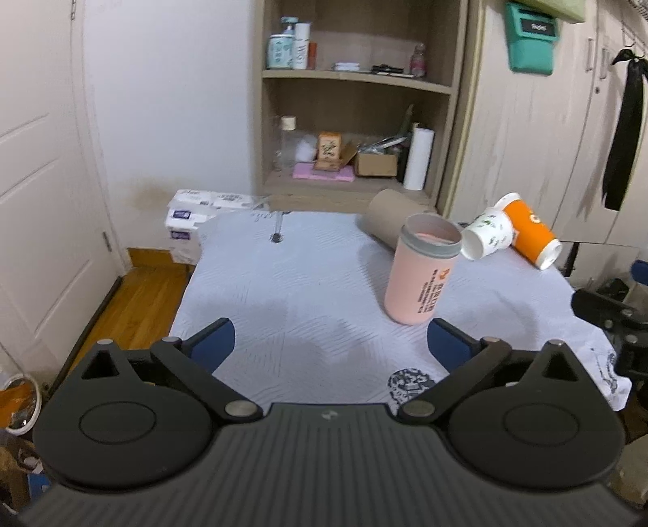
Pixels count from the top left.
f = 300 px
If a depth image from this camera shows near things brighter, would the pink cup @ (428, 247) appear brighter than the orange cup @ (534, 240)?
yes

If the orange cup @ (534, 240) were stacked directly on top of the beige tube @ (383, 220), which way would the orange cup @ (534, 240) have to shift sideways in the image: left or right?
left

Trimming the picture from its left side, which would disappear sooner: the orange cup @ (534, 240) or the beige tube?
the beige tube

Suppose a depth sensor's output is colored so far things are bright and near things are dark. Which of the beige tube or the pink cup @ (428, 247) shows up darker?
the pink cup

